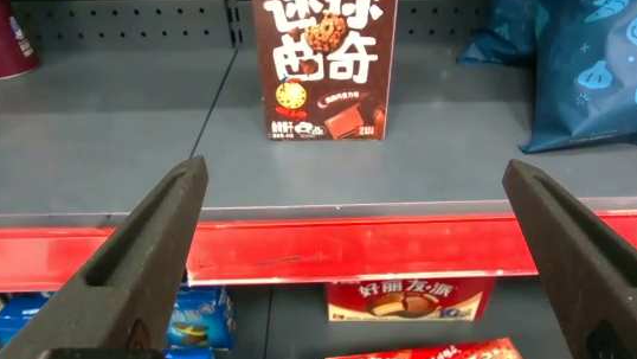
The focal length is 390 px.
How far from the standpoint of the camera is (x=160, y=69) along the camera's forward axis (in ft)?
1.306

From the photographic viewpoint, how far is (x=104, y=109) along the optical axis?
0.339 metres

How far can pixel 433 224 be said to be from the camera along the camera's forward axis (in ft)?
0.750

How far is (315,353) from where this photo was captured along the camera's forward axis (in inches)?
21.88

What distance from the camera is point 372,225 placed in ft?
0.750

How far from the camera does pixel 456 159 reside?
264mm

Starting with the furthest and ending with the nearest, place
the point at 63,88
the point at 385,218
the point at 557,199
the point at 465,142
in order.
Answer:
the point at 63,88 > the point at 465,142 > the point at 385,218 > the point at 557,199

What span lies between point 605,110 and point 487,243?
0.113 metres

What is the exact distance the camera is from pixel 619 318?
0.231 feet

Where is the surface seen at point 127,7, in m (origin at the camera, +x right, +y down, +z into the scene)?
(-0.202, -0.182, 0.414)

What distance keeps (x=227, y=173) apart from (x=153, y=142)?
7.7cm

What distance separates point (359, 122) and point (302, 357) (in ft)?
1.345

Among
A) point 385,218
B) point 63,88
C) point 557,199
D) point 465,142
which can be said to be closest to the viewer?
point 557,199

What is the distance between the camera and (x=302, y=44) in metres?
0.248

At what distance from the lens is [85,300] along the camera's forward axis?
0.072m

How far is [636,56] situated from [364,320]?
48.3 cm

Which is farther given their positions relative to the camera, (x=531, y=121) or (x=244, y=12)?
(x=244, y=12)

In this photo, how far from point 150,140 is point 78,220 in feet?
0.270

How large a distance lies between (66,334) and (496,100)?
33.5 cm

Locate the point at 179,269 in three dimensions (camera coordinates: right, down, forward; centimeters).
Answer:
(-3.6, 2.3, 10.1)

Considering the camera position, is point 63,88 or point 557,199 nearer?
point 557,199

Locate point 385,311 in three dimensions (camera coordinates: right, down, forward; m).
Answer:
(0.103, 0.200, 0.583)

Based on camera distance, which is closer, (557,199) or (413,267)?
(557,199)
